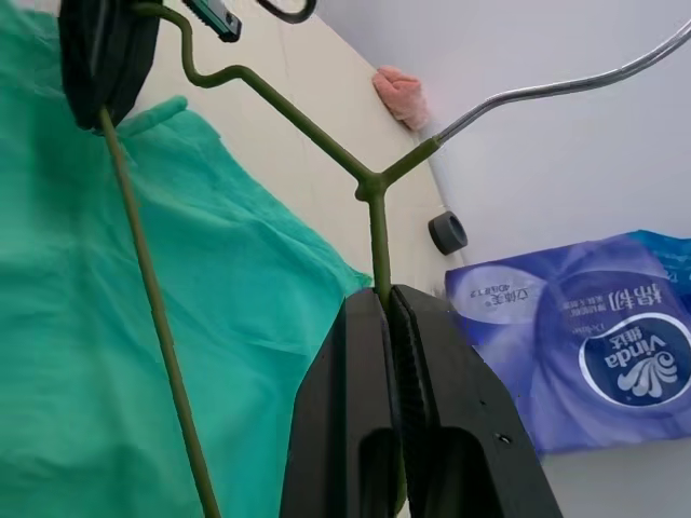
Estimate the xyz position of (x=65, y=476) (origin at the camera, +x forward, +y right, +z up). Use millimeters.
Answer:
(165, -108, -85)

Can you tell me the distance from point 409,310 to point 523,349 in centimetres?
47.9

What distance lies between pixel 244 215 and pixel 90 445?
186 mm

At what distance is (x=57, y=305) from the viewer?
188mm

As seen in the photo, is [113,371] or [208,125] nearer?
[113,371]

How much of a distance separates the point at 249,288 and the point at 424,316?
0.231m

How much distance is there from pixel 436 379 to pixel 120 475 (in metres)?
0.173

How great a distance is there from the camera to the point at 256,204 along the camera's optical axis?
0.348 m

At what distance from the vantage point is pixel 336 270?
15.20 inches

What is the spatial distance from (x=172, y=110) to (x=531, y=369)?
17.99 inches

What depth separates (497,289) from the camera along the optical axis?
1.777 feet

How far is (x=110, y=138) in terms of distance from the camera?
0.701 ft

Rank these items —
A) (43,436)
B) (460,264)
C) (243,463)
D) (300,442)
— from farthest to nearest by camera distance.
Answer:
(460,264) → (243,463) → (43,436) → (300,442)

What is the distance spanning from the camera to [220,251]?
290 mm

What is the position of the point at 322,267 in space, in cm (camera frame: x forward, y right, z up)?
(36.5, -1.6, -0.7)

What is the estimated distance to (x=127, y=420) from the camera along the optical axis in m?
0.186

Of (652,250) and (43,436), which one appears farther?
(652,250)

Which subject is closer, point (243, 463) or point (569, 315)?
point (243, 463)

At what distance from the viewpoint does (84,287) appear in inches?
7.88

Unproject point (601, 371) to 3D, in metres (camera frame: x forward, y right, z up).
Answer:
(0.475, 0.293, -0.127)

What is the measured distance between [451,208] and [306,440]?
749 mm

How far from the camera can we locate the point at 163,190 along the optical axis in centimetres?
27.8

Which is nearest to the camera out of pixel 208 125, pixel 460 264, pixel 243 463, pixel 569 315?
pixel 243 463
